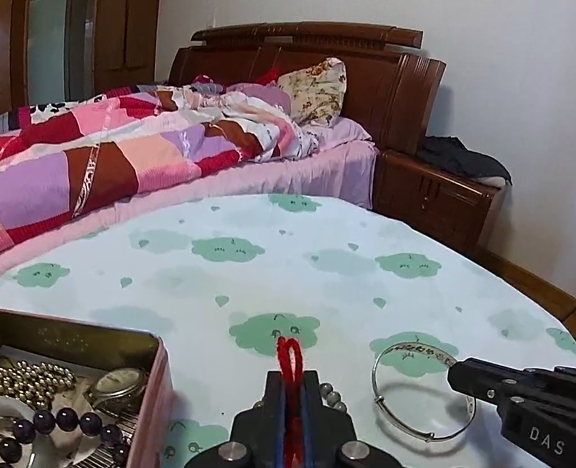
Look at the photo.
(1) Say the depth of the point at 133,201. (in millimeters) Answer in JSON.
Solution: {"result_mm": 805}
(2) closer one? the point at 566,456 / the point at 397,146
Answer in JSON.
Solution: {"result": "point at 566,456"}
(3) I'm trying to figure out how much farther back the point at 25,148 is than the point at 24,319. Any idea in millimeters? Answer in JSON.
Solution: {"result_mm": 597}
